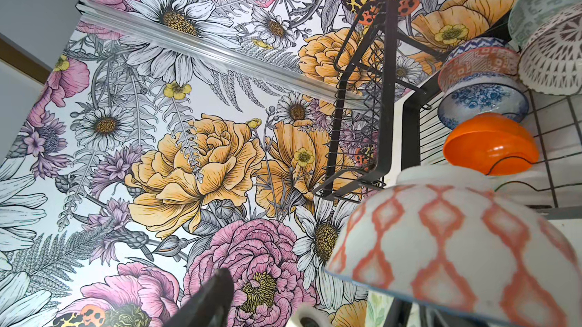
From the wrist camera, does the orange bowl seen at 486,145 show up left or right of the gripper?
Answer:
Right.
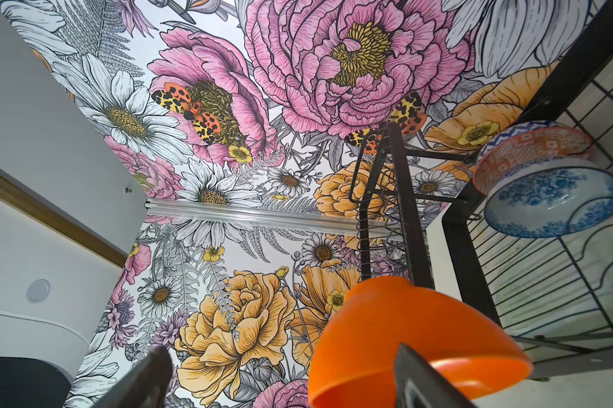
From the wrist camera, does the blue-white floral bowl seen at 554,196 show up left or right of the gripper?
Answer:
Right.
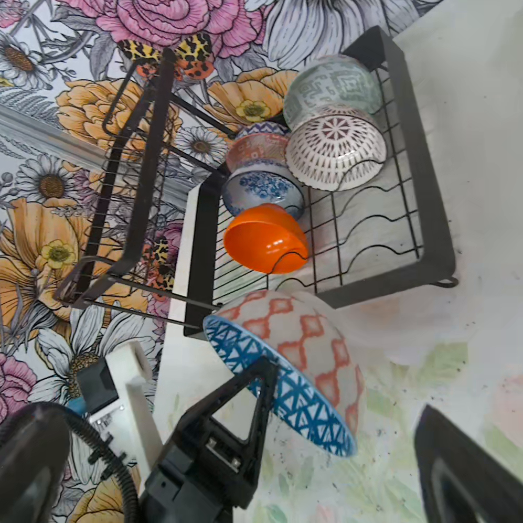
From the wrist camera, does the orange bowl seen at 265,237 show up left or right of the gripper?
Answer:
Right.
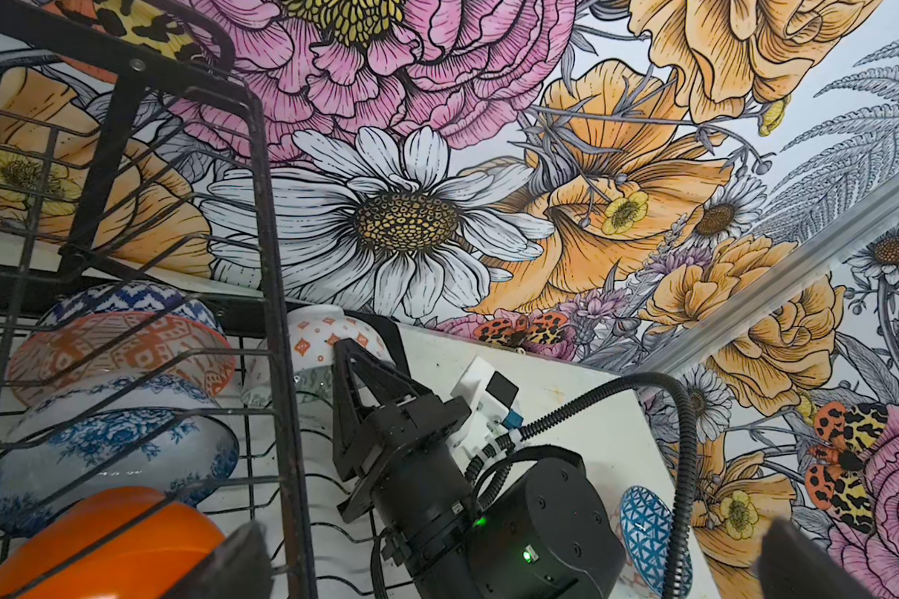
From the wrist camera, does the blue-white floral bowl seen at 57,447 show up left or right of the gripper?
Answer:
Left.
